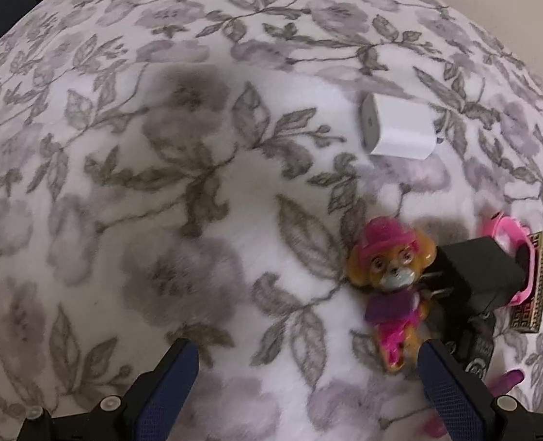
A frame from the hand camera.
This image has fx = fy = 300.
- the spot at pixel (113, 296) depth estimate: 0.15 meters
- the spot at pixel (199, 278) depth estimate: 0.16 meters
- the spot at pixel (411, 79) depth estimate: 0.22 meters
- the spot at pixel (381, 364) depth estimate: 0.15 meters
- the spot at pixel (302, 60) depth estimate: 0.22 meters
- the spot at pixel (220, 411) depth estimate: 0.14 meters
